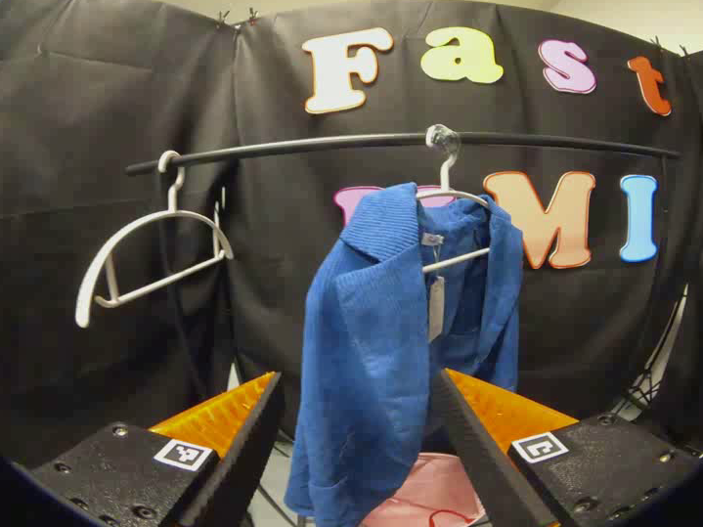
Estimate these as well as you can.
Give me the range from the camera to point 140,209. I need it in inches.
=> 22.1 in
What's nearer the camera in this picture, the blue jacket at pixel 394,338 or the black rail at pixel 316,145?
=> the blue jacket
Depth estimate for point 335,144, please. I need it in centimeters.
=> 34.7 cm
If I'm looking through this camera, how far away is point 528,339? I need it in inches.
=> 30.1 in
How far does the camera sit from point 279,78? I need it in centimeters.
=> 81.2 cm
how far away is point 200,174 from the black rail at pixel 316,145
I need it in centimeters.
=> 53.5 cm
